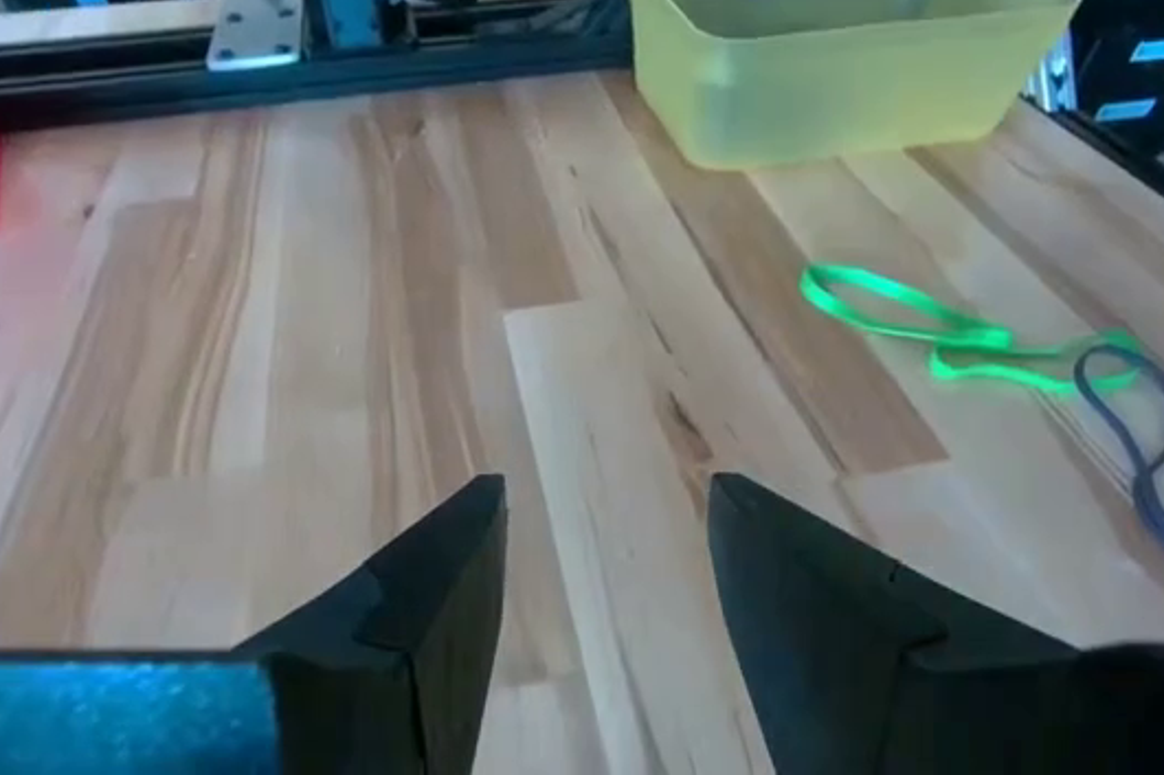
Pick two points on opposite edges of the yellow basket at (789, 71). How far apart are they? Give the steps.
Actual span ≈ 18.8 cm
Opposite edges: (638, 76), (1026, 76)
Apparent span = 1026 - 638 = 388 px
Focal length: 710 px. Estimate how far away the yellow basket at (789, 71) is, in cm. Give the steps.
Distance = focal length × actual span / apparent span = 710 × 18.8 / 388 = 34.4 cm
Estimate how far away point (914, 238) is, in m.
0.310
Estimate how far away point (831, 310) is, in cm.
27.6
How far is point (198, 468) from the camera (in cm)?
23.0
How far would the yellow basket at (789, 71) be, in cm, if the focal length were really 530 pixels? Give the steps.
Distance = focal length × actual span / apparent span = 530 × 18.8 / 388 = 25.7 cm
